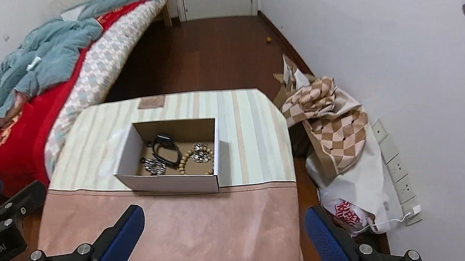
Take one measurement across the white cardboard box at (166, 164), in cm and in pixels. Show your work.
Physical span ≈ 13.9 cm
Edge pixels: (166, 192), (167, 120)
Apparent span = √((167 - 166)² + (192 - 120)²) = 72 px
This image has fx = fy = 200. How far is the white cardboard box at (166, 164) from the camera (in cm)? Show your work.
Distance = focal length × physical span / apparent span = 200 × 13.9 / 72 = 38.6 cm
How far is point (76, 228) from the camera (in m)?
0.315
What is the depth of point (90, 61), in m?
0.638
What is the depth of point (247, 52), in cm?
145.1
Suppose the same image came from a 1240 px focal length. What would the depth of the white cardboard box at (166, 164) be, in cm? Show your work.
Distance = focal length × physical span / apparent span = 1240 × 13.9 / 72 = 239.4 cm
